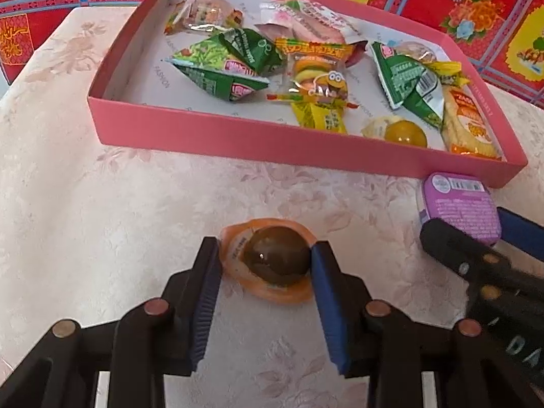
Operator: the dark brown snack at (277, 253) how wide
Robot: 2.5 cm
